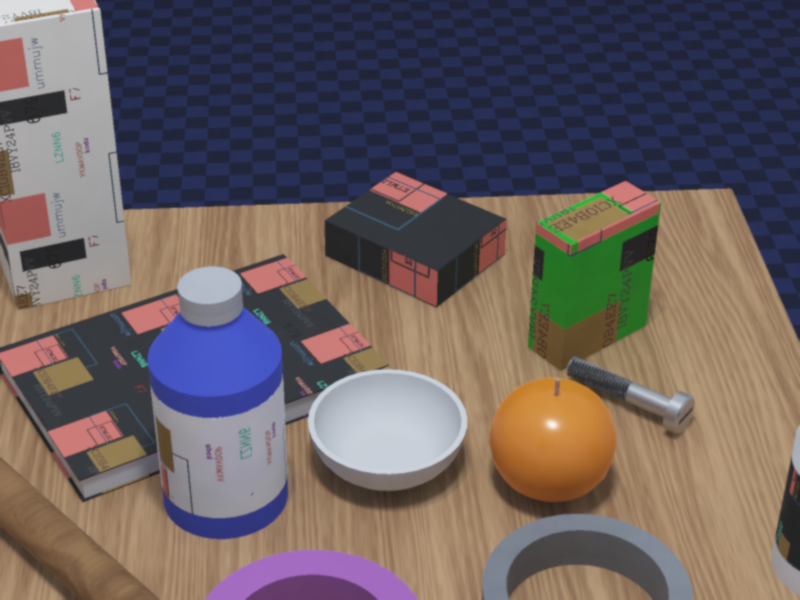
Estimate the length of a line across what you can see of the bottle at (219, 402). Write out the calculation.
Physical size: about 6.3 cm
Opposite edges: (153, 406), (283, 399)
Size in the image = sqrt((283 - 153)^2 + (406 - 399)^2) = 130 px
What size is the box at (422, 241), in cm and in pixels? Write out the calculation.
Physical size: about 9.7 cm
Opposite edges: (342, 208), (485, 268)
Size in the image = sqrt((485 - 342)^2 + (268 - 208)^2) = 155 px
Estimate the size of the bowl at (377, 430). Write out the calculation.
Physical size: about 8.1 cm
Opposite edges: (309, 430), (465, 430)
Size in the image = 465 - 309 = 156 px
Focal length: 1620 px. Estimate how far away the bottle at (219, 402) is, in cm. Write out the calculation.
Distance from the camera = focal length * physical size / size in the image = 1620 * 6.3 / 130 = 78.5 cm
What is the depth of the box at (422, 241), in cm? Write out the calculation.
Distance from the camera = focal length * physical size / size in the image = 1620 * 9.7 / 155 = 101.4 cm
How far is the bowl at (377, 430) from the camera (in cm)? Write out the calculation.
Distance from the camera = focal length * physical size / size in the image = 1620 * 8.1 / 156 = 84.1 cm
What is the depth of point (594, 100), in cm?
288.2
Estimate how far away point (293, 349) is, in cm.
91.3
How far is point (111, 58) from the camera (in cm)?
299.6
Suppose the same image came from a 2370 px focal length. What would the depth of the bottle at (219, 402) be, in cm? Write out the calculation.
Distance from the camera = focal length * physical size / size in the image = 2370 * 6.3 / 130 = 114.9 cm
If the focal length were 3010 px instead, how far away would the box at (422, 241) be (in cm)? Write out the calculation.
Distance from the camera = focal length * physical size / size in the image = 3010 * 9.7 / 155 = 188.4 cm
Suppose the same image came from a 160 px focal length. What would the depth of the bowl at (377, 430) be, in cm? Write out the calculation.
Distance from the camera = focal length * physical size / size in the image = 160 * 8.1 / 156 = 8.3 cm
